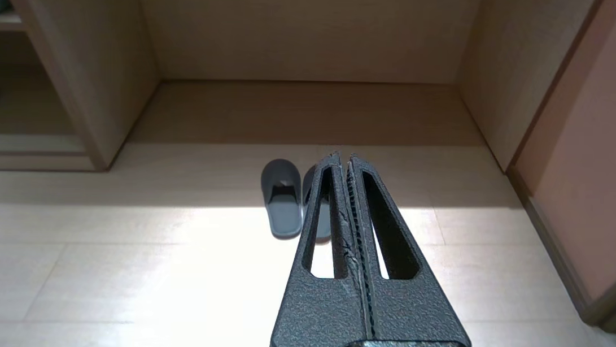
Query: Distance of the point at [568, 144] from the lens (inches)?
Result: 33 inches.
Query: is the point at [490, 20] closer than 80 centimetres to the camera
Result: No.
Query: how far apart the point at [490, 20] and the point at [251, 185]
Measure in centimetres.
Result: 93 centimetres.
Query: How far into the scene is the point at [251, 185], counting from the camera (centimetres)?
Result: 104 centimetres.
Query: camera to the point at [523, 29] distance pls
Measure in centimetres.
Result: 99 centimetres.
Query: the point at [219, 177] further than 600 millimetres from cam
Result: Yes.
